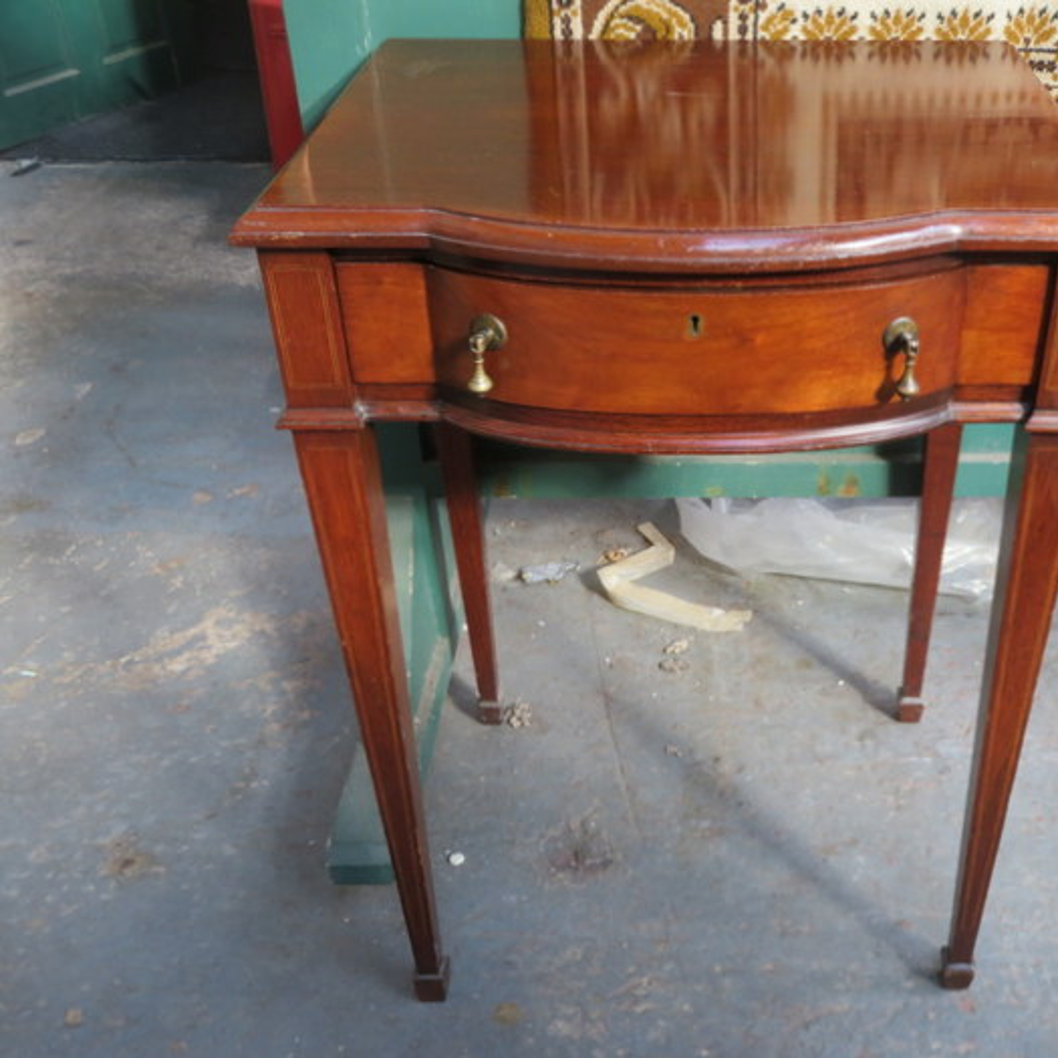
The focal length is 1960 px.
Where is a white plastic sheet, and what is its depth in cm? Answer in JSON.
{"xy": [891, 539], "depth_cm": 199.0}
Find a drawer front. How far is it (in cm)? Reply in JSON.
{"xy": [694, 335], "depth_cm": 116.0}
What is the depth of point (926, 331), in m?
1.183
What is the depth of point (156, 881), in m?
1.613
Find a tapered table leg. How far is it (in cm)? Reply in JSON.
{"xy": [375, 666], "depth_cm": 132.9}
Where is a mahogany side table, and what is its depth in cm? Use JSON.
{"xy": [692, 323], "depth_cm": 115.6}
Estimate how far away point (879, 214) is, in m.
1.140
